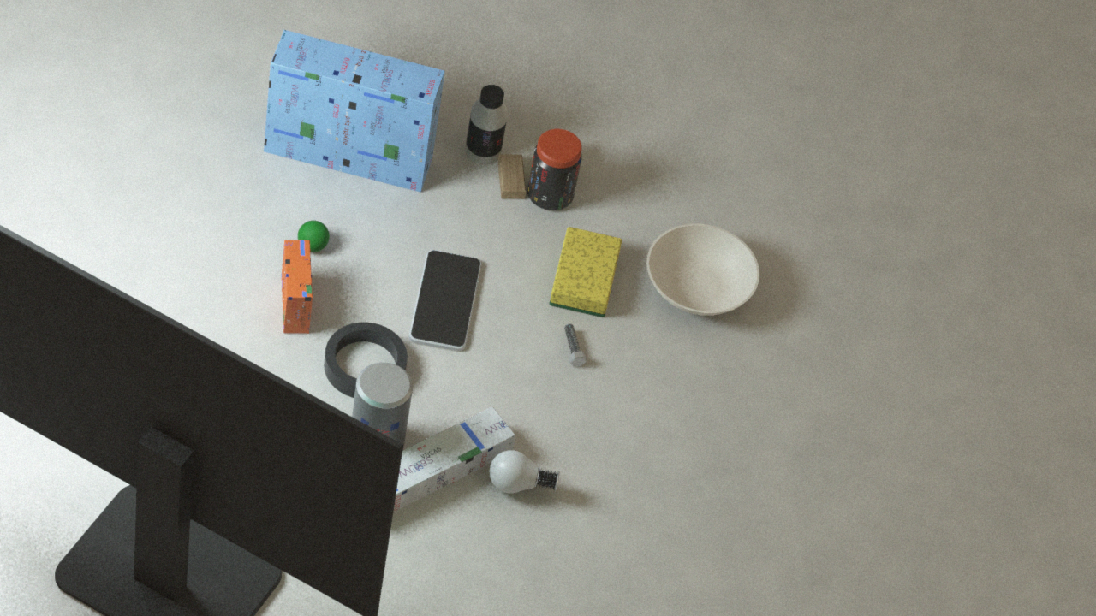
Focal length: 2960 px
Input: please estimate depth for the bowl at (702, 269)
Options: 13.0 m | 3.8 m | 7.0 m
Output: 3.8 m
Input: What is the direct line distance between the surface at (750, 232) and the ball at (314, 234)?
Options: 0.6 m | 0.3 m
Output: 0.6 m
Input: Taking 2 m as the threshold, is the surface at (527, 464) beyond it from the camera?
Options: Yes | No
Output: Yes
